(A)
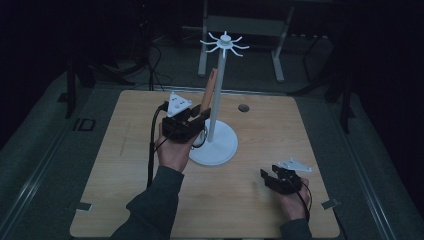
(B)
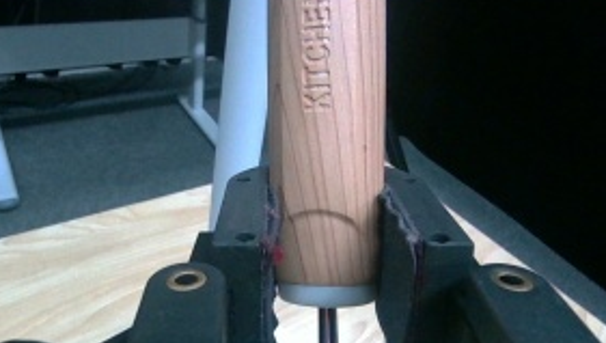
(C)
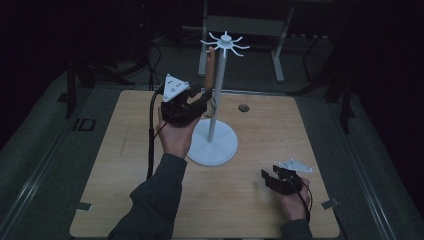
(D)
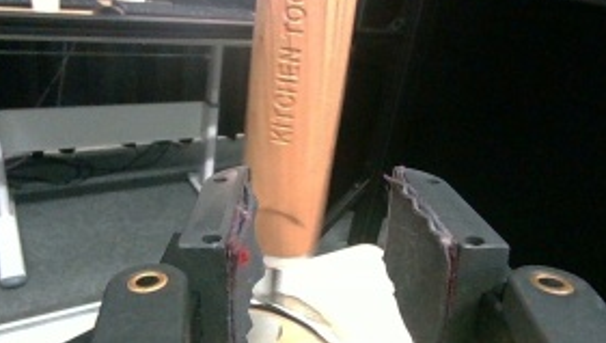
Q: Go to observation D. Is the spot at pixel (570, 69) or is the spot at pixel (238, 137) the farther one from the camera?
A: spot at pixel (238, 137)
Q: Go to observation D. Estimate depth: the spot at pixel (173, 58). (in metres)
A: 1.89
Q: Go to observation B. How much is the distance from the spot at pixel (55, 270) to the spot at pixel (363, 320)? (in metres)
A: 0.29
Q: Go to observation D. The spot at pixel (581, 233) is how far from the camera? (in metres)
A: 1.21
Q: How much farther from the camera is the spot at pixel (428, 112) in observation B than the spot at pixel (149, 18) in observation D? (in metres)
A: 0.67
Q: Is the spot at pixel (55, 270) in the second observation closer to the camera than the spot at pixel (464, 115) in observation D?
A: yes
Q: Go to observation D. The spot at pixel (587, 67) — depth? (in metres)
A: 1.12
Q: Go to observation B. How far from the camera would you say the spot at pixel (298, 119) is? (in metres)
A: 0.09
